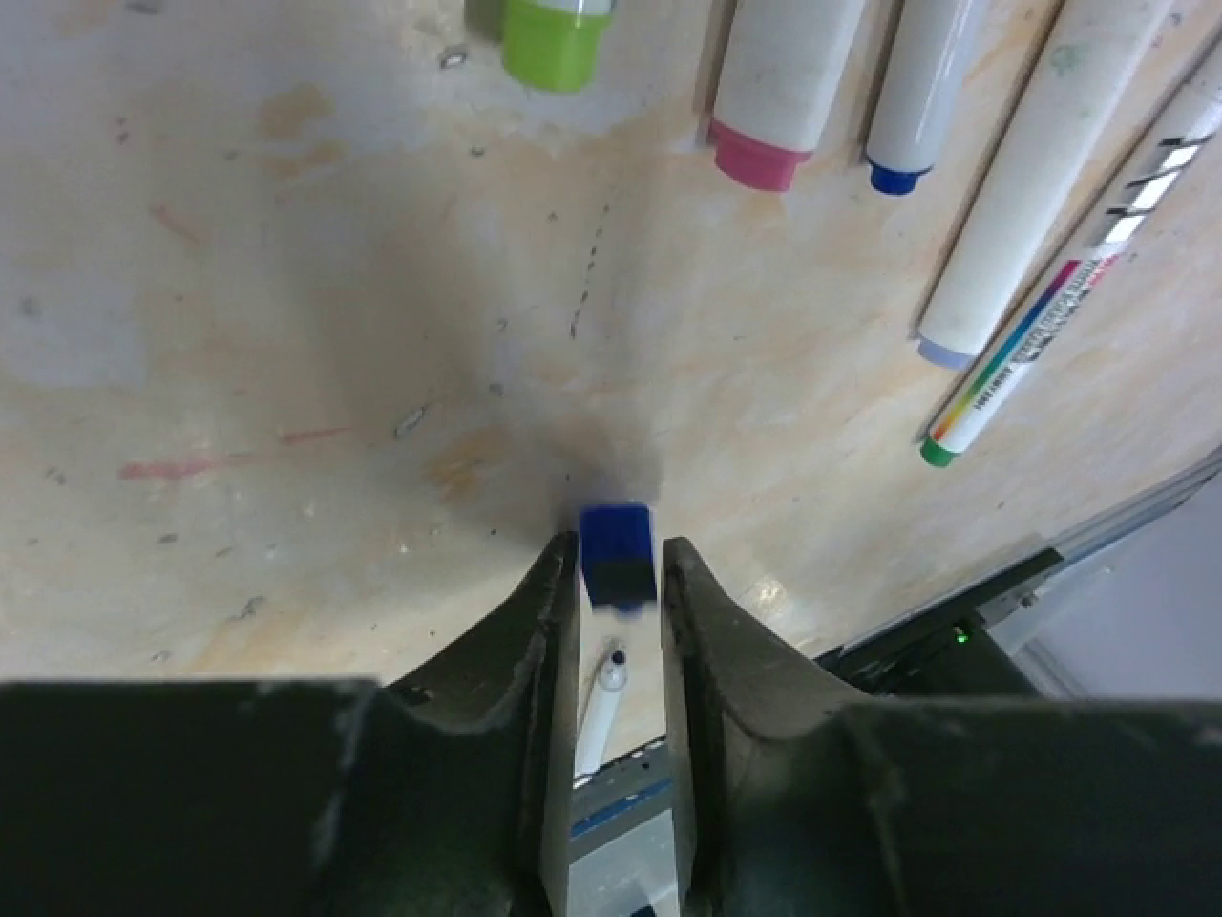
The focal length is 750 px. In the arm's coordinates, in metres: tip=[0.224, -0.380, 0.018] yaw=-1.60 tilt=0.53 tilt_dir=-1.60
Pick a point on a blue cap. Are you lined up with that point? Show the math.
Blue cap: at (615, 545)
Going straight down, the gripper lands at: (625, 555)
Gap right in the picture ≈ -0.003 m
Gap up in the picture ≈ 0.007 m
Picture right, in the arm's axes = (cos(yaw), sin(yaw)) = (cos(-1.60), sin(-1.60)) = (-0.029, -1.000)
Picture up, in the arm's axes = (-sin(yaw), cos(yaw)) = (1.000, -0.029)
Move = gap right × picture right + gap up × picture up = -0.003 × (-0.029, -1.000) + 0.007 × (1.000, -0.029) = (0.007, 0.003) m
New position = tip + move = (0.224, -0.380) + (0.007, 0.003) = (0.231, -0.377) m
Distance to move = √(0.007² + 0.003²) = 0.008 m
Lined up (within 0.02 m)? 0.008 < 0.02, so yes
